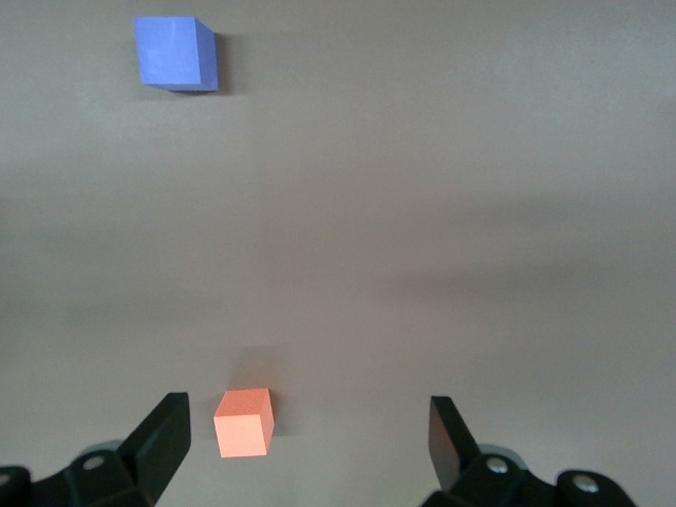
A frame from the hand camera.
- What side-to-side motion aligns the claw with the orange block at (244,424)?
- Close to 10.9 cm to the left.
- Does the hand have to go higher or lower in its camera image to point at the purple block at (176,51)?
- Nudge it up.
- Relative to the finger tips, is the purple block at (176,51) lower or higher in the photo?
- The purple block at (176,51) is higher in the photo.
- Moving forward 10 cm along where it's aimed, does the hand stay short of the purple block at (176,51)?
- Yes
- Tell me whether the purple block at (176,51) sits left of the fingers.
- Yes
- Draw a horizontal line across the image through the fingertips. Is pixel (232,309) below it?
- No.
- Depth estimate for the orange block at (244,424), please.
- 52.0 cm.
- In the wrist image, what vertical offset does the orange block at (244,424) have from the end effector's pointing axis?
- I'd say 19.6 cm down.
